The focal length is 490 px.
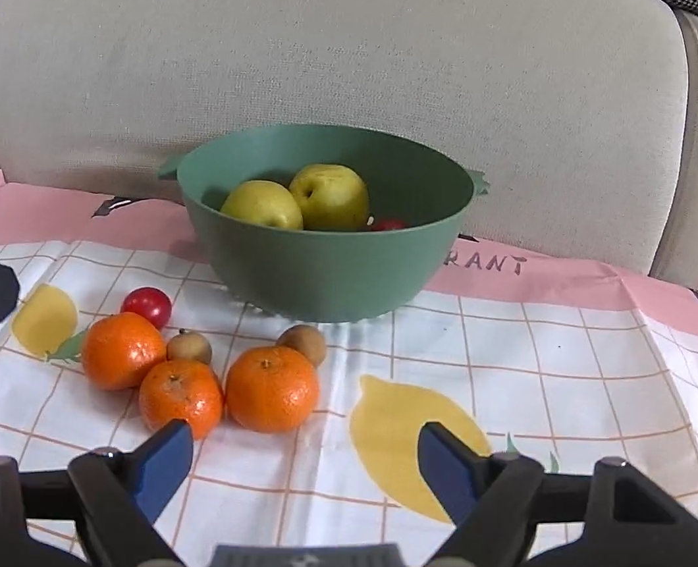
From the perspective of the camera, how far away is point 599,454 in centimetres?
25.1

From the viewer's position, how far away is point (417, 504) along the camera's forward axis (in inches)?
8.85

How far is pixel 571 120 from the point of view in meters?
0.411

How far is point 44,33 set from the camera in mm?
399

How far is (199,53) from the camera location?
1.329 feet

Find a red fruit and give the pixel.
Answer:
[145, 307]

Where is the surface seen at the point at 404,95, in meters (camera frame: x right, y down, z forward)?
(0.051, -0.165, 0.412)

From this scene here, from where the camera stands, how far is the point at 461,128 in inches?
16.48

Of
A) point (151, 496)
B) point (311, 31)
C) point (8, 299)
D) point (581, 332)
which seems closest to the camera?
point (151, 496)

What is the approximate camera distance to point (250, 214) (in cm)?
31.8

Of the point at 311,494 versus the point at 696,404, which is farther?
the point at 696,404

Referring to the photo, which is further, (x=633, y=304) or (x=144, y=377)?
(x=633, y=304)

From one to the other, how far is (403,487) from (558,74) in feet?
1.243

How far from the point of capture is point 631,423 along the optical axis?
26.7 centimetres

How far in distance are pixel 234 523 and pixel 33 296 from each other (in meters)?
0.220

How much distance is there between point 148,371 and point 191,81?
29.7 centimetres

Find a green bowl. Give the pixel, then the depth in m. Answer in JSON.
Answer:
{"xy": [328, 259], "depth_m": 0.253}

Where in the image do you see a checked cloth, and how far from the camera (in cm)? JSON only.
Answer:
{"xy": [577, 395], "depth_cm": 28.7}

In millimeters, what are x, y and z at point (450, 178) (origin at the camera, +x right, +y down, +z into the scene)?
(75, -77, 353)

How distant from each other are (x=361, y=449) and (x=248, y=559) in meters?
0.201
